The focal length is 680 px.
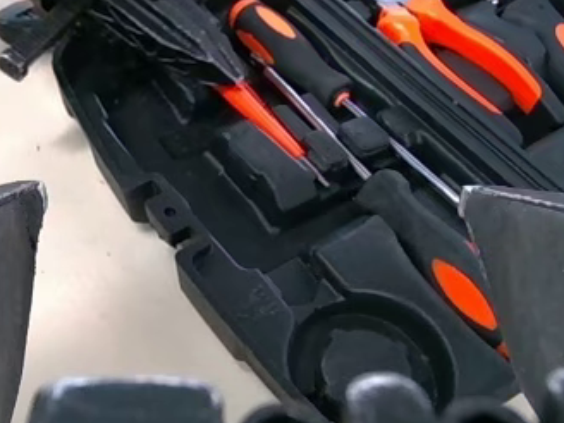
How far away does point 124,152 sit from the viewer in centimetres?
27.4

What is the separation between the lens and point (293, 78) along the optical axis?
0.327 metres

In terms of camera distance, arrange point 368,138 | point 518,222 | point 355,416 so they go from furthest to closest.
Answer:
point 368,138, point 518,222, point 355,416

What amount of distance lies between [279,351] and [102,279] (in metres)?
0.079

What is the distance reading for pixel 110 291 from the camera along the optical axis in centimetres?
25.9

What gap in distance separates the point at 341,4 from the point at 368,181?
11.2cm

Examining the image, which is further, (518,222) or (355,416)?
(518,222)

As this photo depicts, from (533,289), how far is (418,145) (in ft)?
0.742

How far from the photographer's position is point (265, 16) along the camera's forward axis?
341mm

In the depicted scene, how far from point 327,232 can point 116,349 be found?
0.095 metres

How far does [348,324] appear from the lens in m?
0.249

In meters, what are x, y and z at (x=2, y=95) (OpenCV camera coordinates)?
(-0.136, -0.057, 0.317)

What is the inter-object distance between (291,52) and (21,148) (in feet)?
0.446

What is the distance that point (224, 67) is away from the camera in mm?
297

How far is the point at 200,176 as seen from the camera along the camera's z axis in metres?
0.292

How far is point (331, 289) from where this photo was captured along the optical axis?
25.4 centimetres

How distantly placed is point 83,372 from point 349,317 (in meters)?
0.097

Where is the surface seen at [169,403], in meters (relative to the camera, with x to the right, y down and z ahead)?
(-0.009, 0.015, 0.053)

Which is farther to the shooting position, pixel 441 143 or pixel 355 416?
pixel 441 143

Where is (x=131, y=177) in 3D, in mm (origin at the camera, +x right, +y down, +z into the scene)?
(-60, -13, 265)

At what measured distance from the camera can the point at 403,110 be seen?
0.314 m

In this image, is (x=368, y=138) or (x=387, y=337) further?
(x=368, y=138)

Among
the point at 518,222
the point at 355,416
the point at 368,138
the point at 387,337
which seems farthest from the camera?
the point at 368,138
